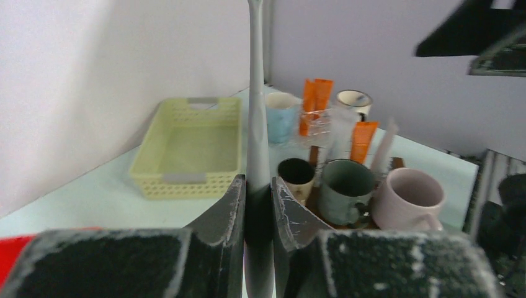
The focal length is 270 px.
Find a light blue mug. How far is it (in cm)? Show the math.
Position in the image: (281, 102)
Endpoints: (283, 92), (283, 142)
Span in the image = 142 − 92 = 50 px
Actual span ≈ 12.5 cm
Depth = focal length × actual span / span in the image = 270 × 12.5 / 50 = 67.5 cm
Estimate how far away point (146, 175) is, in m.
0.497
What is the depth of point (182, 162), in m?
0.647
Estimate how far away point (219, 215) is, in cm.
8.9
